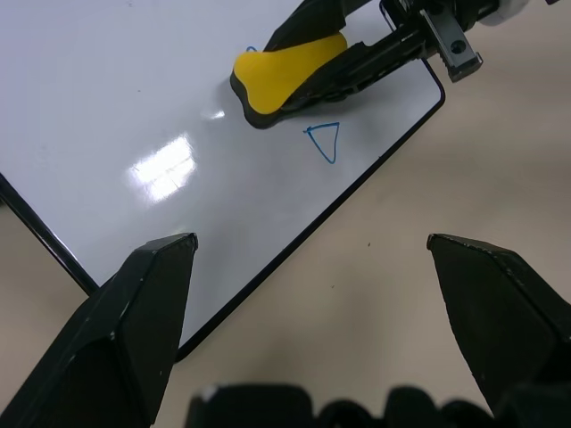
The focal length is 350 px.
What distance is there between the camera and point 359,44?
0.166m

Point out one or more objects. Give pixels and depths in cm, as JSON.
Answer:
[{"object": "eraser", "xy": [285, 77], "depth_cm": 17.7}, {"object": "small blue triangle", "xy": [326, 142], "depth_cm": 19.9}]

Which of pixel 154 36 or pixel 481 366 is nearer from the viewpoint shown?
pixel 481 366

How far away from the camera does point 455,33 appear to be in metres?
0.153

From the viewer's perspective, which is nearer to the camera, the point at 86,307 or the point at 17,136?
the point at 86,307

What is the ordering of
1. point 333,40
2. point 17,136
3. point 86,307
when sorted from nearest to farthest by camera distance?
1. point 86,307
2. point 17,136
3. point 333,40

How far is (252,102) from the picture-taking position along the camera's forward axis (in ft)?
0.573

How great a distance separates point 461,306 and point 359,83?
0.125 meters

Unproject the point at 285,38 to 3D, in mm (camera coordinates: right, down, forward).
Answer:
(0, -89, 176)

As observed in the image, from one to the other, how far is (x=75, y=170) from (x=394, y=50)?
0.487ft

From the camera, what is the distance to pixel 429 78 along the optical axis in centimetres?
25.9

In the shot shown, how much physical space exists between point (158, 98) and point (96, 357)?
129 millimetres

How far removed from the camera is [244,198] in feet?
0.559

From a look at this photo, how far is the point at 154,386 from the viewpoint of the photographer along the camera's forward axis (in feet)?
0.230

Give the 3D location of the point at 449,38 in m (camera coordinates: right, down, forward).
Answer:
(0.072, -0.078, 0.153)

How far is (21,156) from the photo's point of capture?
0.419 ft

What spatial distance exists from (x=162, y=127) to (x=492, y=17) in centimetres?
16.6

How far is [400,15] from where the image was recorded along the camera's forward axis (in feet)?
0.540
